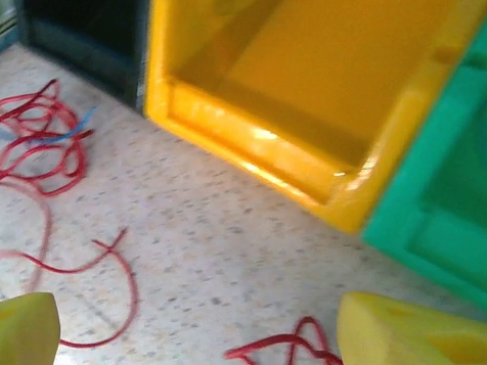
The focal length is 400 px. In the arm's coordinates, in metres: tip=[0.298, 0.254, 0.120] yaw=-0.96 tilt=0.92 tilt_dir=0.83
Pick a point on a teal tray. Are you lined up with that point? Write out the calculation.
Teal tray: pixel (445, 216)
Going straight down, the gripper lands at: (260, 329)
Error right in the picture ≈ 0.074 m
Error up in the picture ≈ 0.034 m
Picture right, in the arm's axes = (cos(yaw), sin(yaw)) = (cos(-0.96), sin(-0.96)) = (0.574, -0.819)
Picture up, in the arm's axes = (-sin(yaw), cos(yaw)) = (0.819, 0.574)
Move = error right × picture right + error up × picture up = 0.074 × (0.574, -0.819) + 0.034 × (0.819, 0.574) = (0.070, -0.041) m
Target = tip + move = (0.298, 0.254) + (0.070, -0.041) = (0.368, 0.213) m
Distance to move = √(0.070² + (-0.041)²) = 0.081 m
Lined up (within 0.02 m)? 0.081 ≥ 0.02, so no
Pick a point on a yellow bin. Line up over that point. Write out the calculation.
Yellow bin: pixel (308, 34)
Going straight down, the gripper lands at: (260, 329)
Error right in the picture ≈ 0.041 m
Error up in the picture ≈ 0.159 m
Picture right, in the arm's axes = (cos(yaw), sin(yaw)) = (cos(-0.96), sin(-0.96)) = (0.574, -0.819)
Picture up, in the arm's axes = (-sin(yaw), cos(yaw)) = (0.819, 0.574)
Move = error right × picture right + error up × picture up = 0.041 × (0.574, -0.819) + 0.159 × (0.819, 0.574) = (0.154, 0.058) m
Target = tip + move = (0.298, 0.254) + (0.154, 0.058) = (0.452, 0.312) m
Distance to move = √(0.154² + 0.058²) = 0.165 m
Already lined up (within 0.02 m)? 0.165 ≥ 0.02, so no
